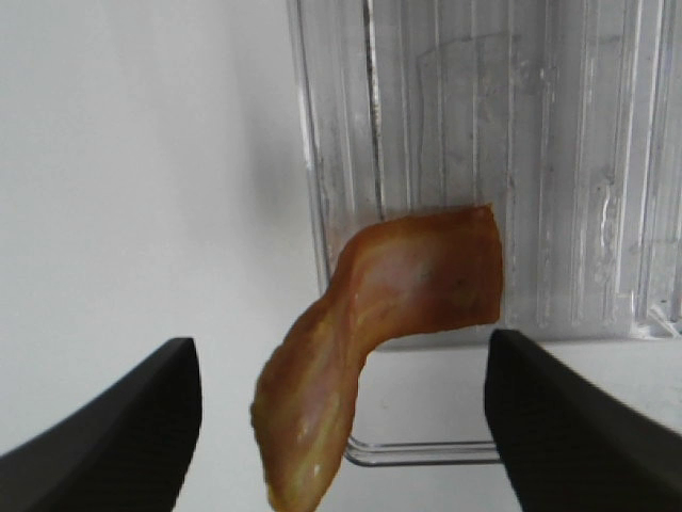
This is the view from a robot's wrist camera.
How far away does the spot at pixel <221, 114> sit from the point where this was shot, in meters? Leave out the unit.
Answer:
0.174
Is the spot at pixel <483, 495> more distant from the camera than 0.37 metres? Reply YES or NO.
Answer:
NO
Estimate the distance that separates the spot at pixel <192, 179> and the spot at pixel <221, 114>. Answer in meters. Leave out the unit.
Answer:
0.025
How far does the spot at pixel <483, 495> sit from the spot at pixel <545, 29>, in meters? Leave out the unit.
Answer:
0.176
